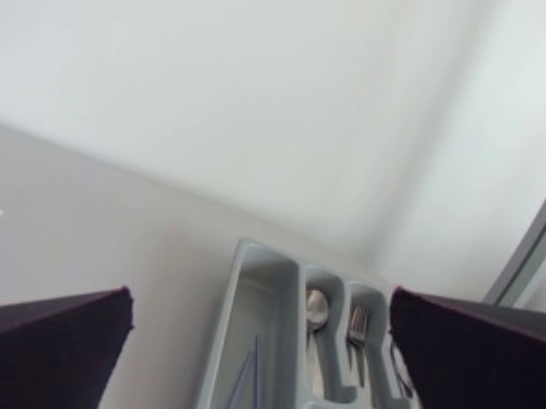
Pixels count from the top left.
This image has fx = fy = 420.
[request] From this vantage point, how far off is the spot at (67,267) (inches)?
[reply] 17.3 in
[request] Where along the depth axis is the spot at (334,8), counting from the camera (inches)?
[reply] 25.6 in
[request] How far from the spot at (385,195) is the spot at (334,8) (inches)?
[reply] 14.4 in
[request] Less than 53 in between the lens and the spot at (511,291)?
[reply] yes
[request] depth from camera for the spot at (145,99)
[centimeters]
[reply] 69.7 cm
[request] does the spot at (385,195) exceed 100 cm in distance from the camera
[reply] no
